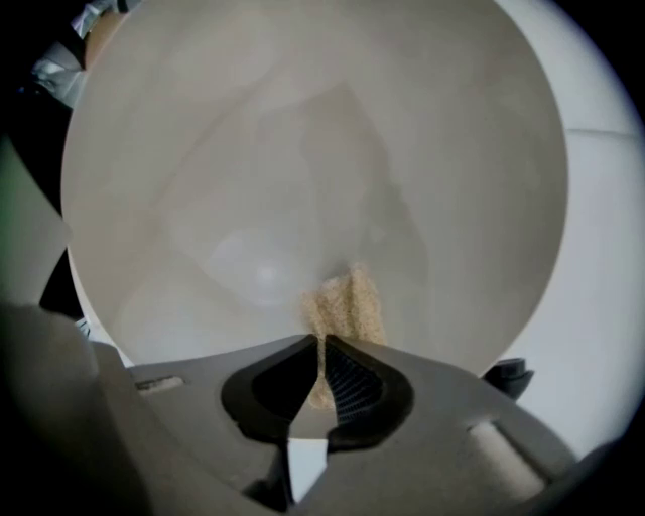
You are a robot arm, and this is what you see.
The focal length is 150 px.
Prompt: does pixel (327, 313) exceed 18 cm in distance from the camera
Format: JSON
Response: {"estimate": false}

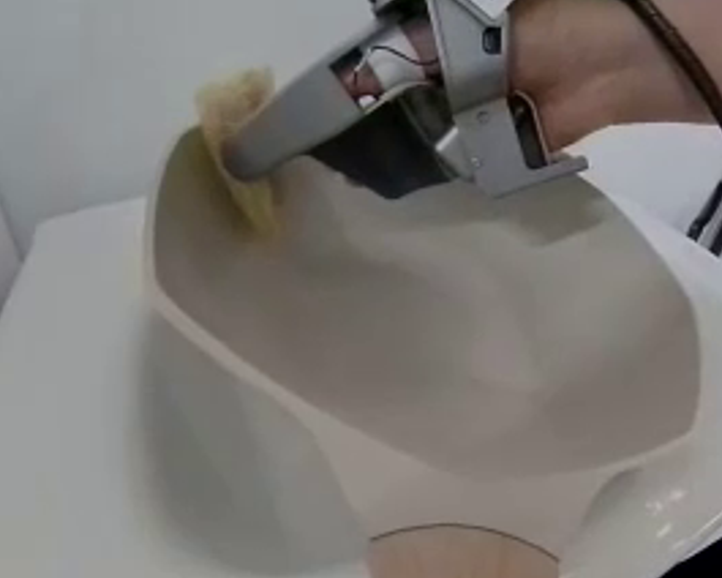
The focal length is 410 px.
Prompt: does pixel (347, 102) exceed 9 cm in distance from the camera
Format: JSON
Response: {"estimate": true}

